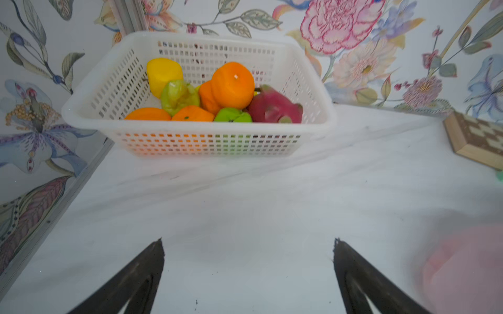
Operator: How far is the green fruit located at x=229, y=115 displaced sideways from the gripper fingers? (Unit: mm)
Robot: About 31mm to the left, I think.
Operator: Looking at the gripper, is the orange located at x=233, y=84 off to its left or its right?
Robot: Left, no doubt.
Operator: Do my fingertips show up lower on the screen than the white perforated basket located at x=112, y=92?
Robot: Yes.
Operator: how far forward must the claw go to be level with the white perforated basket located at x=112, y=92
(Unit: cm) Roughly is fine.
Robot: Approximately 22cm.
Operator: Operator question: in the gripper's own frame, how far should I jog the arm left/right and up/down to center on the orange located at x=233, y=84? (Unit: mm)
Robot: It's 25mm to the left and 52mm up in the gripper's frame.
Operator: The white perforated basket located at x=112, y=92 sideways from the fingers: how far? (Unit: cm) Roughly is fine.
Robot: 21cm to the left.
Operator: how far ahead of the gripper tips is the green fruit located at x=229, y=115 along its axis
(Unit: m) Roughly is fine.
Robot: 0.21m forward.
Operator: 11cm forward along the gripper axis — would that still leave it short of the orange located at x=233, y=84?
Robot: yes
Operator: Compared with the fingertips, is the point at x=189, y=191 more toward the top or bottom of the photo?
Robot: The point at x=189, y=191 is closer to the top edge than the fingertips.
